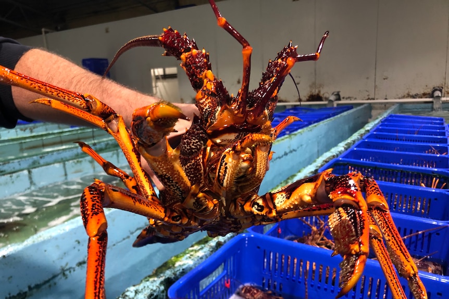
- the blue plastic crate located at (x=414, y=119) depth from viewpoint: 319.3 cm
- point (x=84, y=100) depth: 78.0 cm
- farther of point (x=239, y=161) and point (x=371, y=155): point (x=371, y=155)
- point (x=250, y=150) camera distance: 71.1 cm
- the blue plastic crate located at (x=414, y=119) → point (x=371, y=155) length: 144.6 cm
